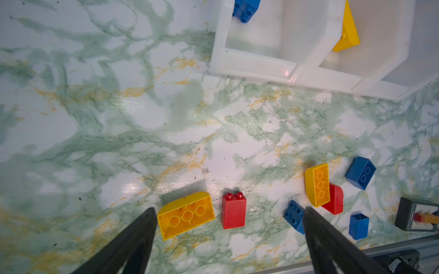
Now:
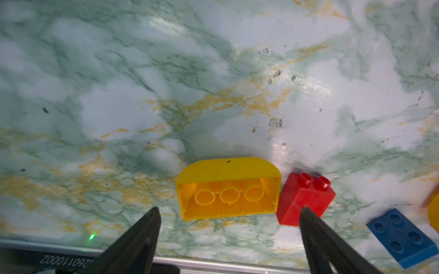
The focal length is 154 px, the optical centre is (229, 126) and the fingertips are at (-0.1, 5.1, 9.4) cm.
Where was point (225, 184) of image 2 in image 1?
[184, 209]
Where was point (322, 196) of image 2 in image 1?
[240, 202]
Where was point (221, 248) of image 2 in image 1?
[196, 270]
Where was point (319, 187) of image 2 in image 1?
[238, 198]
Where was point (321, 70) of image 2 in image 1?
[217, 143]
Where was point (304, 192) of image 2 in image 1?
[229, 203]
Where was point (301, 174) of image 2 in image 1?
[226, 194]
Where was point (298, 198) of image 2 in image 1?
[227, 208]
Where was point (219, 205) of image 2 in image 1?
[183, 224]
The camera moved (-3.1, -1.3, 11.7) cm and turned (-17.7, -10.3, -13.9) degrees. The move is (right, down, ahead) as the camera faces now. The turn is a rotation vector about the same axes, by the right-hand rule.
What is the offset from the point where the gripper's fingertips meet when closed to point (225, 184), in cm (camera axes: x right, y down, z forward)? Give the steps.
In image 1: (184, 209)
Lens distortion: small, but non-square pixels can throw off triangulation
Depth: about 9.8 cm
Right of the camera: about -0.2 cm
Down from the camera: about 3.5 cm
Offset = (right, down, depth) - fingertips = (-0.2, 3.5, 9.8) - (-0.1, 5.1, 9.4) = (-0.1, -1.6, 0.4) cm
Is that point where the fingertips would close? maybe
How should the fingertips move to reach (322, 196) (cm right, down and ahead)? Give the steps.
In image 1: (240, 202)
Lens distortion: small
Without the rotation = (240, 202) rotated by (17.7, 10.3, 13.9) degrees = (254, 154)
Shift in x = 254 - 322 = -68 px
Pixels from centre = 254 - 229 = 25 px
Depth = (focal length * move right - pixels from centre * move ahead) / shift = (154 * (-3.1) - 25 * 11.7) / (-68) = (-477.4 - 292.5) / (-68) = -769.9 / (-68) = 11.3 cm
Right of the camera: about 6.9 cm
Down from the camera: about 4.8 cm
Offset = (right, down, depth) - fingertips = (6.9, 4.8, 11.3) - (-0.1, 5.1, 9.4) = (7.0, -0.3, 1.9) cm
Is that point where the fingertips would close? no
